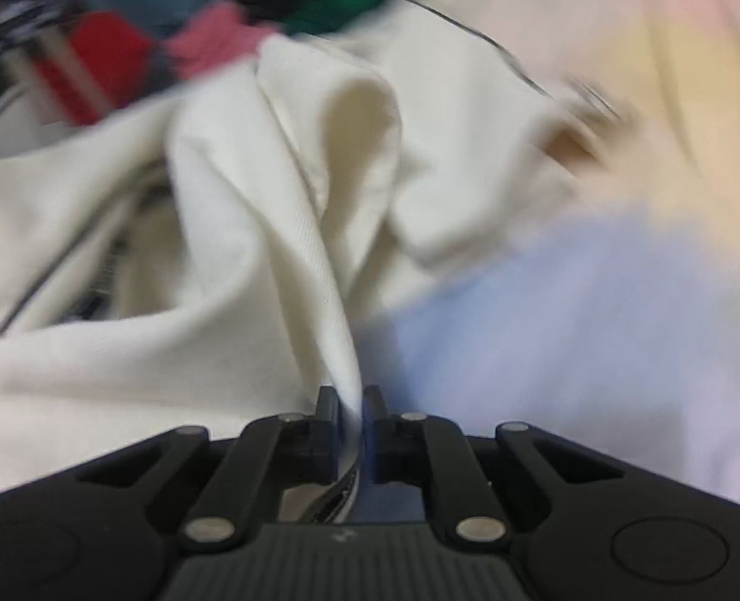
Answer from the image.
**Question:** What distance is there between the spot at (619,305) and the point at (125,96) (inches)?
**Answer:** about 47.6 inches

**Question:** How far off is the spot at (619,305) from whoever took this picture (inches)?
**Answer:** about 7.4 inches

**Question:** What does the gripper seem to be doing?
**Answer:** It seems to be grasping a piece of cream-coloured cloth with dark trim.

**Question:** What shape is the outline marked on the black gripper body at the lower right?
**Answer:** It is a rounded oval.

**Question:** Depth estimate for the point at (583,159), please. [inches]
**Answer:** about 9.1 inches

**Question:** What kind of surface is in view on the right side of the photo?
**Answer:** A soft, pastel-coloured fabric surface

